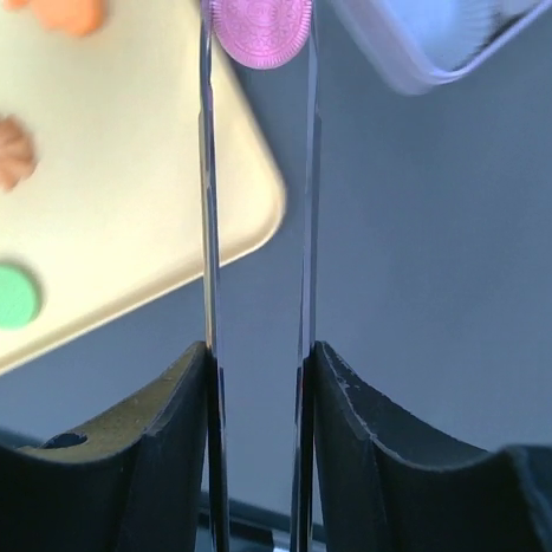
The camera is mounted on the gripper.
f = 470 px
1. In this photo, which way must the pink cookie at [261, 32] travel vertically to reach the tray at [103, 223]: up or down?
down
2. From the camera's point of view, does the pink cookie at [261, 32] need to move closer or farther to get to the green cookie at [4, 296]?
farther
3. Would you say the gripper sits to the left of the tray at [103, 223]?
no
4. Measured from the camera, is the pink cookie at [261, 32] farther or closer than the tray at [103, 223]?
closer
5. Which way — left or right — should the gripper slide to line up with the green cookie at [4, 296]?
left
6. Keeping the tray at [103, 223] where it is, which way must the pink cookie at [261, 32] be moved to reach it, right or left?
left
7. In the picture, does the path from the green cookie at [4, 296] to the pink cookie at [261, 32] go down or up?
up
